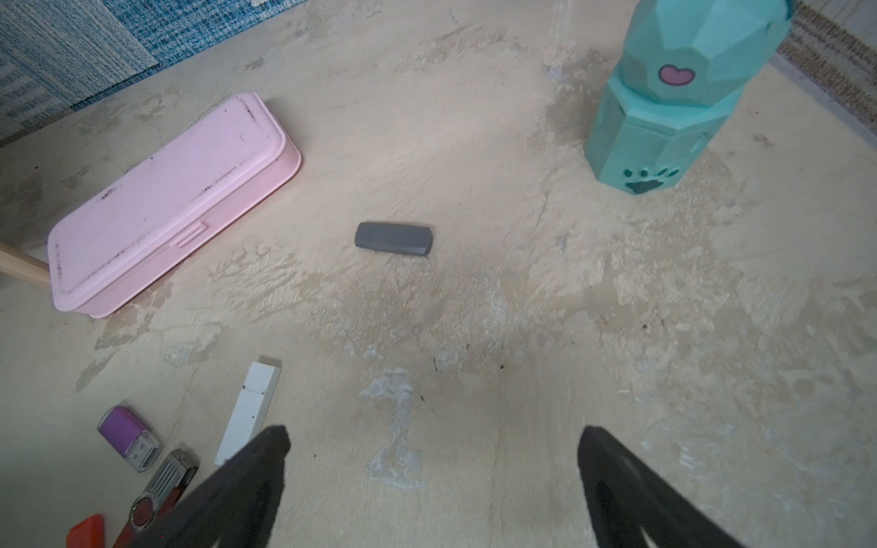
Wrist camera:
fingers to the pink case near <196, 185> how far
roughly 0.258 m

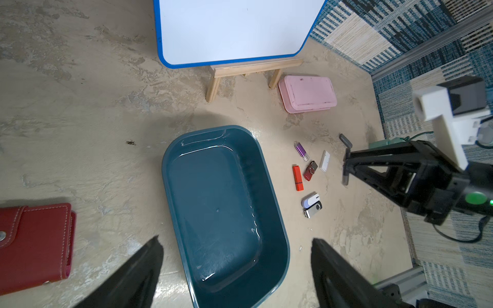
fingers to the red wallet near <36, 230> how far
roughly 0.243 m

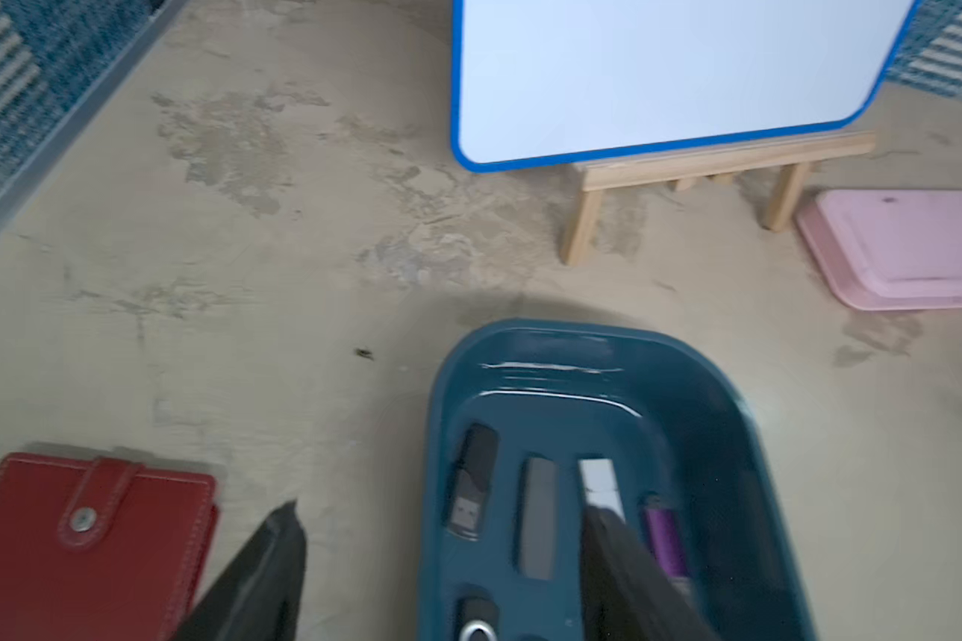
fingers to the dark usb flash drive near <481, 439> how far
roughly 0.199 m

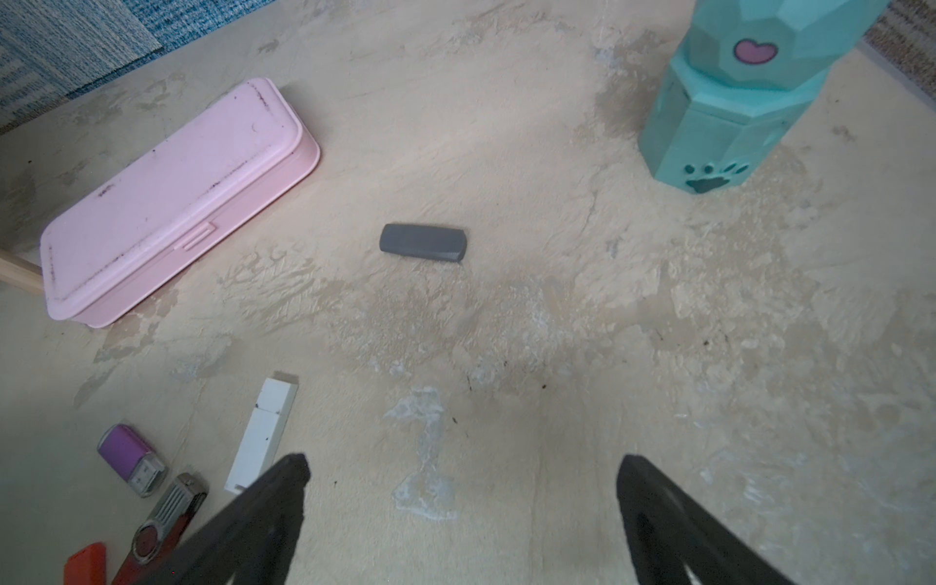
fingers to the pink case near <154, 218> how far
roughly 0.266 m

